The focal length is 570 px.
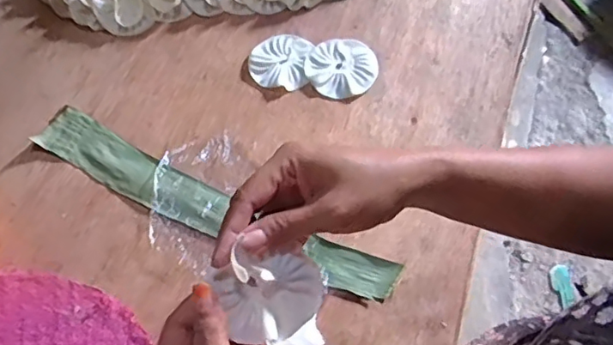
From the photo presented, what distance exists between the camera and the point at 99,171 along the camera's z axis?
2.015 ft

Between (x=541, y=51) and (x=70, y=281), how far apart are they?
1625 millimetres

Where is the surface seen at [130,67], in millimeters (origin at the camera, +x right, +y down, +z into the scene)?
(-209, -125, 678)

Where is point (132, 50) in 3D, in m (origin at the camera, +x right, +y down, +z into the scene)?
(-0.210, -0.147, 0.688)

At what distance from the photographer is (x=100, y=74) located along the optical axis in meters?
0.675

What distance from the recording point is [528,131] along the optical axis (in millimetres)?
1647

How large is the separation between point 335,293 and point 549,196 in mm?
224

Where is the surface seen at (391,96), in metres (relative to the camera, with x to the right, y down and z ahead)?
(0.096, -0.086, 0.643)

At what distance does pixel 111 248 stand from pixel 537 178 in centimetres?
40.5

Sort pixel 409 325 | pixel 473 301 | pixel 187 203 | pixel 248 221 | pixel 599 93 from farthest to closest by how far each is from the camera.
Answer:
1. pixel 599 93
2. pixel 473 301
3. pixel 187 203
4. pixel 409 325
5. pixel 248 221

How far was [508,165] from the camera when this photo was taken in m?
0.391

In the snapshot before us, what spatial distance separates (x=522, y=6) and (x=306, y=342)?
476 millimetres

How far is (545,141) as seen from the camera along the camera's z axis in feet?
5.466

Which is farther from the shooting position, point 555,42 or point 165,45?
point 555,42

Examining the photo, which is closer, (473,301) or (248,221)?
(248,221)

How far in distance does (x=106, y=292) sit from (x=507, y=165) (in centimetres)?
38.4

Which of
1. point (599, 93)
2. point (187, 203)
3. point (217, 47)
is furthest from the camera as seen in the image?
point (599, 93)

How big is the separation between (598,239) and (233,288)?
278 millimetres

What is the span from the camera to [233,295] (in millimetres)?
356

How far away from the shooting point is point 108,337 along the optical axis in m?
0.528

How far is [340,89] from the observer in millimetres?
645

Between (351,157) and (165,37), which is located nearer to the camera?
(351,157)

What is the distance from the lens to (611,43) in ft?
5.968
